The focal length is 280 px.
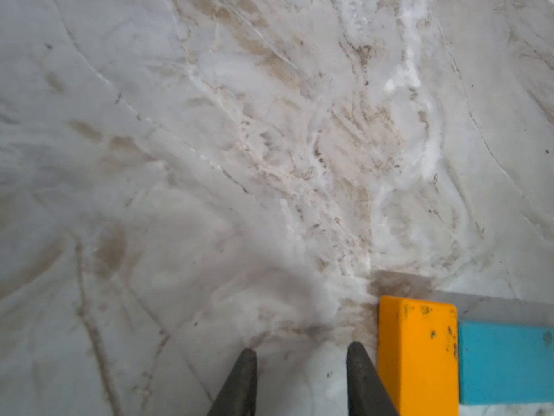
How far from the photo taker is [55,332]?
0.288 feet

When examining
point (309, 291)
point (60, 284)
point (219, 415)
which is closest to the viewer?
point (219, 415)

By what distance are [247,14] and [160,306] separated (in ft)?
0.390

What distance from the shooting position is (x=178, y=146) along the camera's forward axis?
0.350 ft

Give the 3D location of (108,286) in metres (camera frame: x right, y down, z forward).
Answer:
(-0.054, 0.024, 0.093)

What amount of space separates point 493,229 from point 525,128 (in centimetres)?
7.4

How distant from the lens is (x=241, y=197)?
0.360 ft

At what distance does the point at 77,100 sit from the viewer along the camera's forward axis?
0.330ft

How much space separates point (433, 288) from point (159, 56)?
0.496 ft

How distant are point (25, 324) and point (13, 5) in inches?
3.94

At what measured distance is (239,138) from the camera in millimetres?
114

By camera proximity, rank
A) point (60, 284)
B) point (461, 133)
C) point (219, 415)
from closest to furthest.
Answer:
1. point (219, 415)
2. point (60, 284)
3. point (461, 133)

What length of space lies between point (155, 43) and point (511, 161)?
0.196 metres

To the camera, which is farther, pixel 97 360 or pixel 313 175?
pixel 313 175

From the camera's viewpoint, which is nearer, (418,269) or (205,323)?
(205,323)

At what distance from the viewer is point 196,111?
11.1 cm

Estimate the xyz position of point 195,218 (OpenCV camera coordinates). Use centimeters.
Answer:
(-3.0, 0.4, 10.4)

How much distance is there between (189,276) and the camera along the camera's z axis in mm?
100

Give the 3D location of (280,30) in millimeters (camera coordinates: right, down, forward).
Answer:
(2, -77, 128)

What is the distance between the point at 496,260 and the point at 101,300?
0.178 m

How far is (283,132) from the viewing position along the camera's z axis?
119mm

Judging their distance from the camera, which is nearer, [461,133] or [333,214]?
[333,214]

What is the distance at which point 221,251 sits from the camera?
4.11 inches
